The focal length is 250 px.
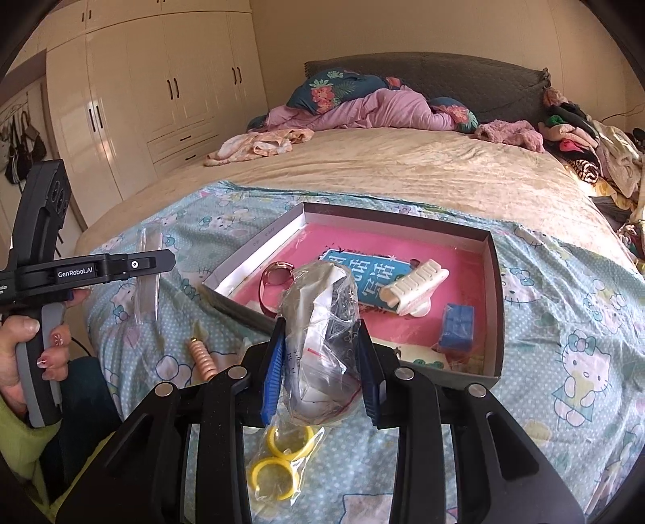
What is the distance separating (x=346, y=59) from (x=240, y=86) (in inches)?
47.97

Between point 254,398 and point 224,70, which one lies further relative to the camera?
point 224,70

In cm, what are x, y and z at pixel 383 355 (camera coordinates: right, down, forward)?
(2.4, 3.5, 8.9)

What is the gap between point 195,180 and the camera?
33.32 inches

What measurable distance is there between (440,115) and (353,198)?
116.1 cm

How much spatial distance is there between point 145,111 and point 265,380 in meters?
2.390

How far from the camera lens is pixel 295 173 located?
657mm

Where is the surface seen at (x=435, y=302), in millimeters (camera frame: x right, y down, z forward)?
(125, 40, 245)

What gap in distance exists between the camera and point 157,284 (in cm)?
17.6

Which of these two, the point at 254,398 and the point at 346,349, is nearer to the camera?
the point at 254,398

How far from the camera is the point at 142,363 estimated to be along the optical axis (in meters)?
0.224

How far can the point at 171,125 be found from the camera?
1679 millimetres

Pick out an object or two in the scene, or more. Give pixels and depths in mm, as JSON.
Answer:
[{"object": "red-strapped watch", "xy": [274, 282], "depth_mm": 295}, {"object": "rose-gold coil", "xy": [202, 359], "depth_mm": 217}, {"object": "white hair clip", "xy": [415, 286], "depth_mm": 219}, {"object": "pink floor", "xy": [469, 285], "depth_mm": 256}, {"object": "small blue box", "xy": [456, 327], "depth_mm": 187}]

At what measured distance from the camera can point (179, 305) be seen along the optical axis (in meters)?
0.281

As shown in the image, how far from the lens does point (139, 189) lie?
1.652 meters

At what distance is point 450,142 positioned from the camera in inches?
34.76

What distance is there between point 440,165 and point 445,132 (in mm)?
784

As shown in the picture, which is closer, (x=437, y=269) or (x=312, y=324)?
(x=312, y=324)
